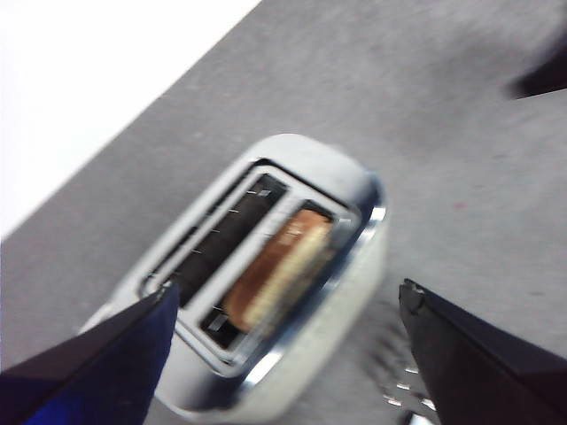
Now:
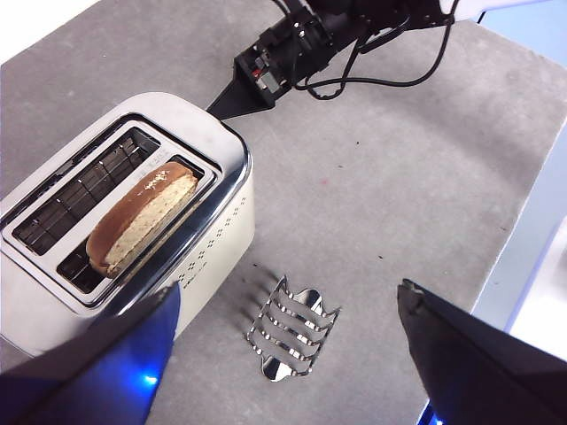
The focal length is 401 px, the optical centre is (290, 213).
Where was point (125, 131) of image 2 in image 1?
[255, 178]
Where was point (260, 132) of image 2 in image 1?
[383, 155]
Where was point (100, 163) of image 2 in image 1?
[232, 211]
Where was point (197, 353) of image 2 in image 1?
[331, 400]
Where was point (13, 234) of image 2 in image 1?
[159, 286]
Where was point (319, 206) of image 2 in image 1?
[457, 235]
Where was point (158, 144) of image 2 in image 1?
[287, 188]
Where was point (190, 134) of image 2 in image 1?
[318, 175]
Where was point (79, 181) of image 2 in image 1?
[214, 230]
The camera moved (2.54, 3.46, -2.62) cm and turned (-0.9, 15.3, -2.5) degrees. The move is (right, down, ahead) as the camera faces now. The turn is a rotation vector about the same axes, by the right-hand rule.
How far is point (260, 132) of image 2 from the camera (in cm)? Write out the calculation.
Same point in image 1: (383, 155)
Lens distortion: small
With the camera's turn undone = (383, 155) rotated by (0.9, -15.3, 2.5) degrees = (277, 152)
Parallax in y = 152 − 132 = 20 px
Pixels from centre = 152 − 213 = -61 px
Depth = (focal length × move down − pixels from centre × move ahead) / parallax = (401 × 3.46 − (-61) × (-2.62)) / 20 = (1387.46 − 159.82) / 20 = 1227.64 / 20 = 61.4 cm
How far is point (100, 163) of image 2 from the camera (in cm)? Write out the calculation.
Same point in image 1: (232, 211)
Lens distortion: small
With the camera's turn undone = (232, 211) rotated by (0.9, -15.3, 2.5) degrees = (116, 199)
Parallax in y = 199 − 163 = 36 px
Pixels from centre = 199 − 213 = -14 px
Depth = (focal length × move down − pixels from centre × move ahead) / parallax = (401 × 3.46 − (-14) × (-2.62)) / 36 = (1387.46 − 36.68) / 36 = 1350.78 / 36 = 37.5 cm
